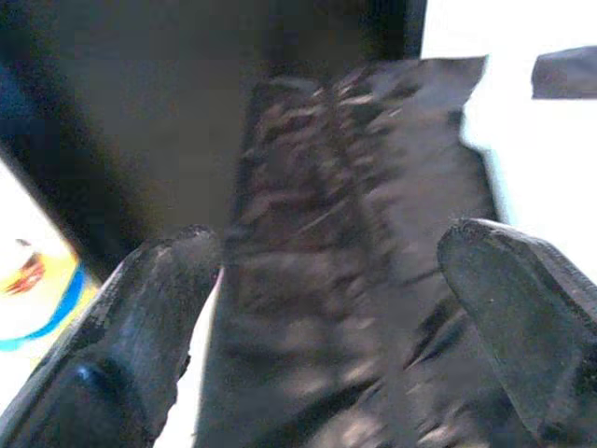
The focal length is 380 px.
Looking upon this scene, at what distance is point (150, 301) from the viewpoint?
6.9 centimetres

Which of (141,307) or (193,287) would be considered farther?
(193,287)

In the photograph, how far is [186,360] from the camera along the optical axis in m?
0.090

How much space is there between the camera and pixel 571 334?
0.062 metres

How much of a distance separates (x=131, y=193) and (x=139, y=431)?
0.894m

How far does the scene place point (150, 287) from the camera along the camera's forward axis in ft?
0.229

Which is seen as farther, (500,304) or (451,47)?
(451,47)

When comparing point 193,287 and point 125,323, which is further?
point 193,287

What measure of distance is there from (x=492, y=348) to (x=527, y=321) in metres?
0.014

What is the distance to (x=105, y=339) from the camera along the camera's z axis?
6.0 cm

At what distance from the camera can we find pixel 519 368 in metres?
0.075

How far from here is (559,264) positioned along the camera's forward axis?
69 millimetres

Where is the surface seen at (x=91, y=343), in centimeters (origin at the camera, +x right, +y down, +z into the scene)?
(-3.3, 1.9, 5.9)

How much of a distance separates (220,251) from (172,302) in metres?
0.032

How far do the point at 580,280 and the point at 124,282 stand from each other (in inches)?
3.15

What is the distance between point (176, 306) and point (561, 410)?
2.84 inches

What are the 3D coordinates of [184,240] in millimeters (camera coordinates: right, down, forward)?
(-27, 4, 87)

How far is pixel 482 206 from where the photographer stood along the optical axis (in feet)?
0.979

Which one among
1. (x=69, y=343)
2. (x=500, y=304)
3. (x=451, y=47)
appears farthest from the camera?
(x=451, y=47)

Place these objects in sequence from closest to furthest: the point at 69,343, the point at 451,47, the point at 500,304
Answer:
1. the point at 69,343
2. the point at 500,304
3. the point at 451,47

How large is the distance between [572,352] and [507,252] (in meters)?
0.021

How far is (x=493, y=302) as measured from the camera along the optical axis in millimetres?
82

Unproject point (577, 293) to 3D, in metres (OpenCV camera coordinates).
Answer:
(0.045, 0.012, 0.063)
